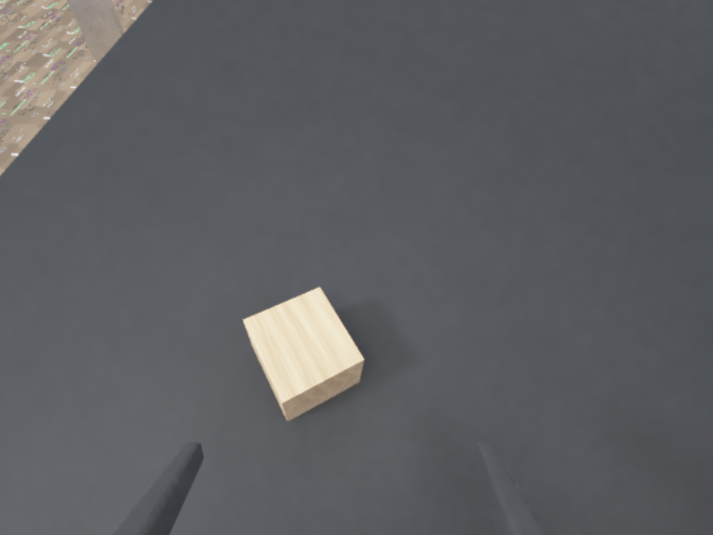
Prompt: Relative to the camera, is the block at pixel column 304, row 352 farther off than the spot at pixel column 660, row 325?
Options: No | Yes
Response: No

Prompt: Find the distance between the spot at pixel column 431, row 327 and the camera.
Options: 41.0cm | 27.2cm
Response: 27.2cm

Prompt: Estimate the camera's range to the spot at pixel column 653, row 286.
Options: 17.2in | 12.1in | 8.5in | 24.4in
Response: 12.1in

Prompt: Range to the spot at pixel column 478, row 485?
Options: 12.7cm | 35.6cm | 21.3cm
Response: 21.3cm

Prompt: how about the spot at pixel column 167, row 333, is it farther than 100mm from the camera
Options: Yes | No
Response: Yes

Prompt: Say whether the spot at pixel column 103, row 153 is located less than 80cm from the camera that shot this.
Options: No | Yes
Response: Yes

